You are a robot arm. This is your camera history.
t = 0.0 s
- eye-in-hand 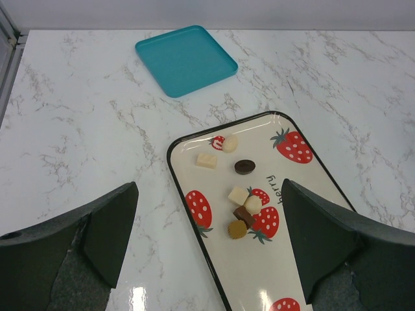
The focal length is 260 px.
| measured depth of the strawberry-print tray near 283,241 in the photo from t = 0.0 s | 405 millimeters |
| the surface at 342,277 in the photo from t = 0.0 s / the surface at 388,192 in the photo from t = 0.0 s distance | 489 millimeters |
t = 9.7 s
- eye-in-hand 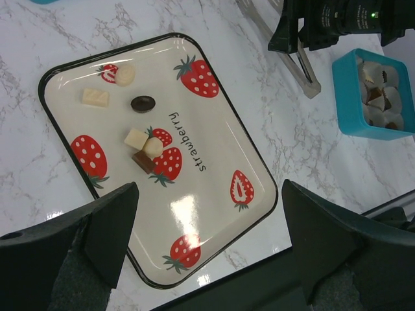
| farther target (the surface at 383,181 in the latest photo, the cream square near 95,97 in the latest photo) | The surface at 383,181 in the latest photo |
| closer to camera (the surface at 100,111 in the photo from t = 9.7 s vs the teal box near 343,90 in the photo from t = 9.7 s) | The surface at 100,111 in the photo from t = 9.7 s |
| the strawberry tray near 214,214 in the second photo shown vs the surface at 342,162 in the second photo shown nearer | The strawberry tray near 214,214 in the second photo shown |
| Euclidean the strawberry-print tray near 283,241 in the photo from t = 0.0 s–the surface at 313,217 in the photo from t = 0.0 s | 330 millimeters |
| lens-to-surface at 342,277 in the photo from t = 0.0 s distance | 81 millimeters |
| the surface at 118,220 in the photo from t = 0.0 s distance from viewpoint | 119 millimeters |
